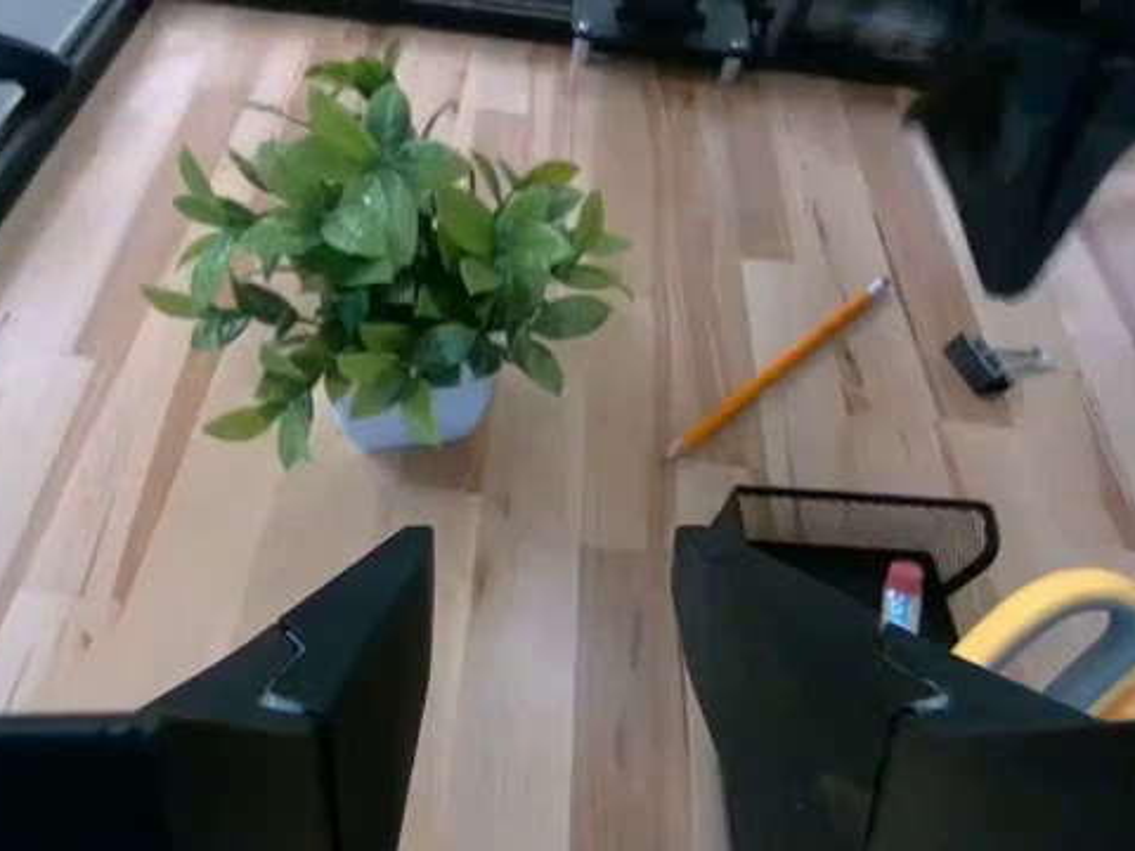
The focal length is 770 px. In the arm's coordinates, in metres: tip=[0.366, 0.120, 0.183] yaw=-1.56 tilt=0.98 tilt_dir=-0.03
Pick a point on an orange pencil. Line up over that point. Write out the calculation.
Orange pencil: at (776, 367)
Spot straight below the gripper: (498, 816)
Error right in the image ≈ 0.142 m
Error up in the image ≈ 0.207 m
Image right, in the arm's axes = (cos(yaw), sin(yaw)) = (cos(-1.56), sin(-1.56)) = (0.011, -1.000)
Image up, in the arm's axes = (-sin(yaw), cos(yaw)) = (1.000, 0.011)
Move = error right × image right + error up × image up = 0.142 × (0.011, -1.000) + 0.207 × (1.000, 0.011) = (0.209, -0.140) m
New position = tip + move = (0.366, 0.120) + (0.209, -0.140) = (0.575, -0.020) m
Length of the move = √(0.209² + (-0.140)²) = 0.252 m
Lined up before the move (within 0.02 m)? 0.252 ≥ 0.02, so no
